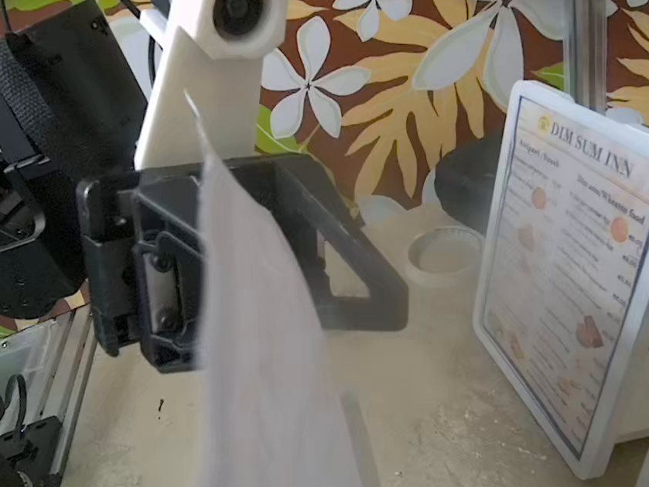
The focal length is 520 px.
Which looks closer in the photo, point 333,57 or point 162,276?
point 162,276

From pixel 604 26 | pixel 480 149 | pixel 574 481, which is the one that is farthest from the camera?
pixel 604 26

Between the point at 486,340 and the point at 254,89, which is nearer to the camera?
the point at 254,89

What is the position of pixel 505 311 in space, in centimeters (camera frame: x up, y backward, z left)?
(-5.2, -43.9, -14.9)

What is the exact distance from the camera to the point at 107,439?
51.9cm

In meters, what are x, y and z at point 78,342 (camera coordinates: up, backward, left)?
(-0.118, -0.659, 0.317)

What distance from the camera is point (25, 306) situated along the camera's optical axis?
277 mm

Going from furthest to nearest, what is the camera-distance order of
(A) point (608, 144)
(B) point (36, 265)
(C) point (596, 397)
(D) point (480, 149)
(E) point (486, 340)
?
1. (D) point (480, 149)
2. (E) point (486, 340)
3. (C) point (596, 397)
4. (A) point (608, 144)
5. (B) point (36, 265)

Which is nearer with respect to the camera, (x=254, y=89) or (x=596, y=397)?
(x=254, y=89)

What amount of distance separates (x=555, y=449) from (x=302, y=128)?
456 mm

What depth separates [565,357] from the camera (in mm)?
369

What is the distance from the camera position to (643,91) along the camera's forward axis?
65.9cm

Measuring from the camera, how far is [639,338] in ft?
0.999

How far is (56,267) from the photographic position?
10.33 inches

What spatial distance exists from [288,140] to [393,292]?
21.55 inches

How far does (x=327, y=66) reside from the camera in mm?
658

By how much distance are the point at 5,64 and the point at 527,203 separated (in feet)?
1.129

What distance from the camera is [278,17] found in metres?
0.185

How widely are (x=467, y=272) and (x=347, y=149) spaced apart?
250mm

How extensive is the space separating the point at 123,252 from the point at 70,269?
97mm

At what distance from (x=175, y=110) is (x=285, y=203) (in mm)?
52

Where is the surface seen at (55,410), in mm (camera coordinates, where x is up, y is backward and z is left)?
(-172, -570, 299)

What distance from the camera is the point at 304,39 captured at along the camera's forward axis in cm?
63.7
